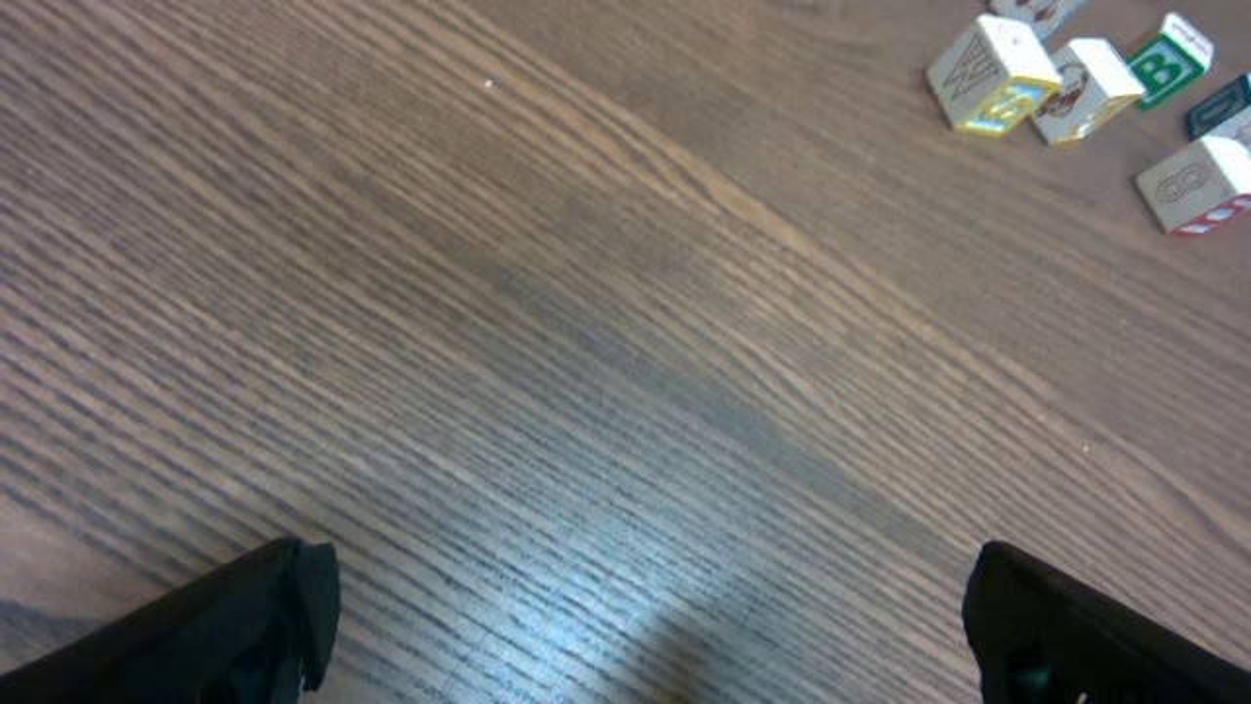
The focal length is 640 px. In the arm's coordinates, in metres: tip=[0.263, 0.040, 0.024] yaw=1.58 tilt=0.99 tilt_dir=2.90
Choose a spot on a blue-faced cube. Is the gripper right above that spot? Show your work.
Blue-faced cube: at (1218, 118)
Spot straight below the gripper: (560, 603)
Gap right in the image ≈ 0.337 m
Gap up in the image ≈ 0.253 m
Image right, in the arm's axes = (cos(yaw), sin(yaw)) = (cos(1.58), sin(1.58)) = (-0.009, 1.000)
Image up, in the arm's axes = (-sin(yaw), cos(yaw)) = (-1.000, -0.009)
Move = gap right × image right + gap up × image up = 0.337 × (-0.009, 1.000) + 0.253 × (-1.000, -0.009) = (-0.256, 0.335) m
New position = tip + move = (0.263, 0.040) + (-0.256, 0.335) = (0.007, 0.375) m
Length of the move = √((-0.256)² + 0.335²) = 0.422 m
Lined up (within 0.02 m)? 0.422 ≥ 0.02, so no
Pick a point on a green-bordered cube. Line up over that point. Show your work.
Green-bordered cube: at (1169, 61)
Spot straight below the gripper: (560, 603)
Gap right in the image ≈ 0.291 m
Gap up in the image ≈ 0.265 m
Image right, in the arm's axes = (cos(yaw), sin(yaw)) = (cos(1.58), sin(1.58)) = (-0.009, 1.000)
Image up, in the arm's axes = (-sin(yaw), cos(yaw)) = (-1.000, -0.009)
Move = gap right × image right + gap up × image up = 0.291 × (-0.009, 1.000) + 0.265 × (-1.000, -0.009) = (-0.268, 0.289) m
New position = tip + move = (0.263, 0.040) + (-0.268, 0.289) = (-0.005, 0.329) m
Length of the move = √((-0.268)² + 0.289²) = 0.394 m
Lined up before the move (within 0.02 m)? 0.394 ≥ 0.02, so no
